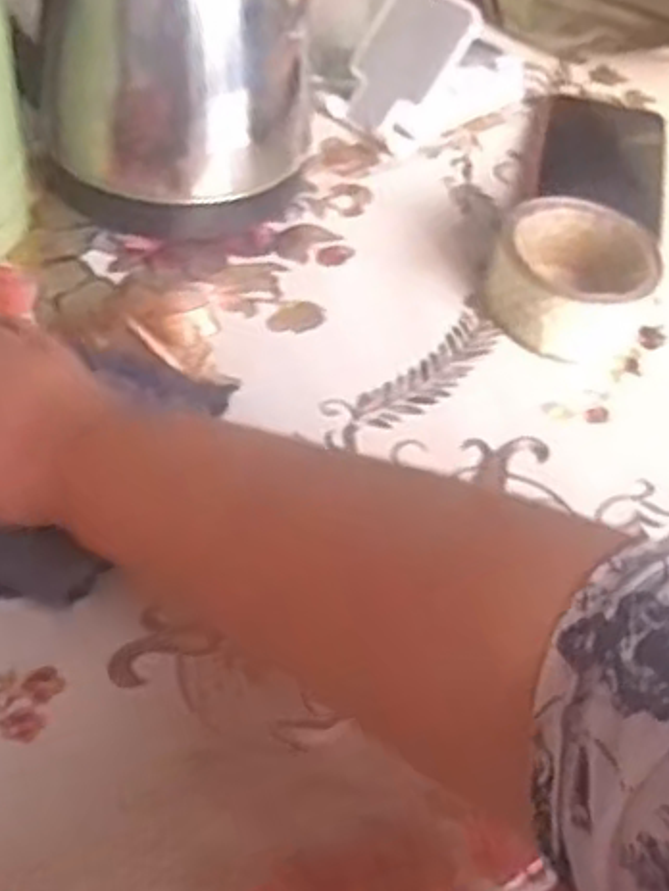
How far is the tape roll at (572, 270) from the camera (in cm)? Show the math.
Edge pixels: (483, 278), (661, 278)
True span ≈ 9.6 cm
Span in the image = 661 - 483 = 178 px
Focal length ≈ 1120 px
Distance = focal length × true span / span in the image = 1120 × 9.6 / 178 = 60.4 cm
